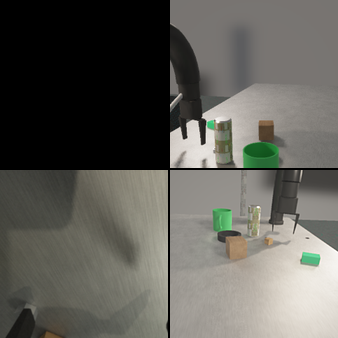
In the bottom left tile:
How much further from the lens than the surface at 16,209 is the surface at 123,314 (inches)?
1.8 in
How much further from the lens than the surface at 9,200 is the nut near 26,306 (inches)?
1.9 in
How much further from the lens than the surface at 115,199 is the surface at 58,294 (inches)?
1.9 in
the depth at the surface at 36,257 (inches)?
5.1 in
